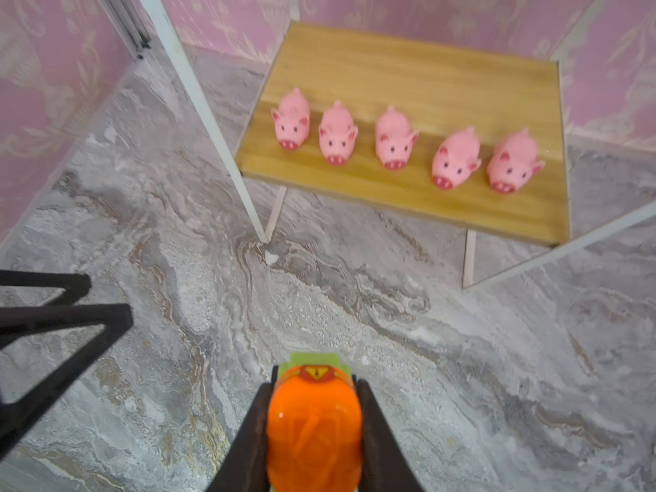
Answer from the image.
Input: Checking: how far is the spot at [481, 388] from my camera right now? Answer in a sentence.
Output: Along the camera's viewing axis, the spot at [481, 388] is 347 millimetres out.
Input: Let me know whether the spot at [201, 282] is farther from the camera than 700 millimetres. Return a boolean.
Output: false
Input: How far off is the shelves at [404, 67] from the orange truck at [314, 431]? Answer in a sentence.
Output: The 3D distance between the orange truck at [314, 431] and the shelves at [404, 67] comes to 323 millimetres.
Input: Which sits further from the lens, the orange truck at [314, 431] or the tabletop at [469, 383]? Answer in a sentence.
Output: From the camera's viewpoint, the farther of the tabletop at [469, 383] and the orange truck at [314, 431] is the tabletop.
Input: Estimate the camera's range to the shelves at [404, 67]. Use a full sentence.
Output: The camera's distance to the shelves at [404, 67] comes out to 294 millimetres.
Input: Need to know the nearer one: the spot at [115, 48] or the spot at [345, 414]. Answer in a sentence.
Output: For the spot at [115, 48] versus the spot at [345, 414], closer to the camera is the spot at [345, 414].
